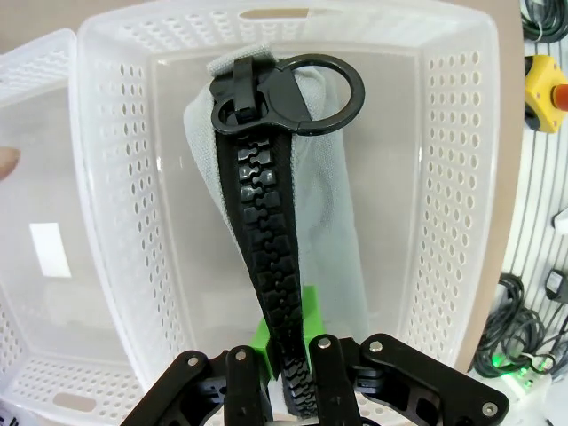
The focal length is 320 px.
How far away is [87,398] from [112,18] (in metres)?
0.300

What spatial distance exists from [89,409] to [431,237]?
12.70 inches

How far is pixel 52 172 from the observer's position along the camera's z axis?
20.3 cm

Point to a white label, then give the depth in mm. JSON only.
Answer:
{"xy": [49, 248], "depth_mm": 223}

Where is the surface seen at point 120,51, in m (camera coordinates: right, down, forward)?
(-0.092, -0.093, 0.146)

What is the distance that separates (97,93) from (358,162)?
0.168 m

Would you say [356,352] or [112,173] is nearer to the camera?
[356,352]

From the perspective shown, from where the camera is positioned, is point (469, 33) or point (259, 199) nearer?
point (259, 199)

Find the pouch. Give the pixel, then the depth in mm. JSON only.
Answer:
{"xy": [334, 222], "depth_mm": 167}

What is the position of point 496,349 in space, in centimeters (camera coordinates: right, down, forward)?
(37.4, 23.2, 45.0)

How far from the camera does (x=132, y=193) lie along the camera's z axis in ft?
0.590

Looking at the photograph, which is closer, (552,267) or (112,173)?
(112,173)

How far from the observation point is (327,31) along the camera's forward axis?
16.7cm

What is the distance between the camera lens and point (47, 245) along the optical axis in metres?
0.222

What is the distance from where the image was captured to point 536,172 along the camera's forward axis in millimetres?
364

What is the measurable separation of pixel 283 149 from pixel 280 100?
0.019 metres

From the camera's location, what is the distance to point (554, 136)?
0.345 m

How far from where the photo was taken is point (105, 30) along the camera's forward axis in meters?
0.123

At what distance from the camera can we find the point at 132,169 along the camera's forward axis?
178mm
